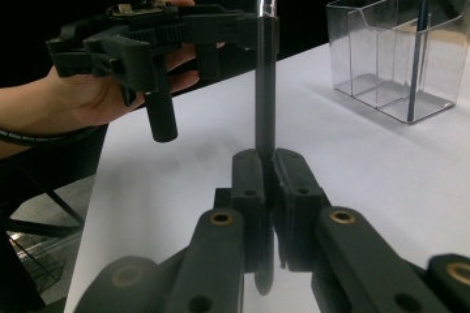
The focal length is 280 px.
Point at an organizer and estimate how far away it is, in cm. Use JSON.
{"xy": [400, 39], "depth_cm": 23.0}
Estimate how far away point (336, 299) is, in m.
0.06
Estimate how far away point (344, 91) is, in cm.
33.9
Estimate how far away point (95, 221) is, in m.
0.27
